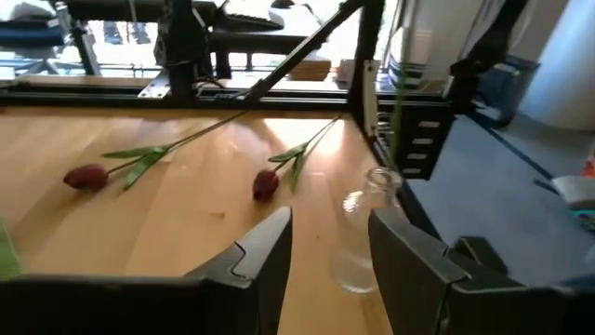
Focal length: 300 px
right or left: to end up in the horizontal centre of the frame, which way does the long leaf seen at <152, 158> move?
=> right
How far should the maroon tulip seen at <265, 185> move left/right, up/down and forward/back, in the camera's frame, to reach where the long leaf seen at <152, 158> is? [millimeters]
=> left: 182, up: 38 and forward: 61
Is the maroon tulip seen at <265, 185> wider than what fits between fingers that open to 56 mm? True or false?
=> false
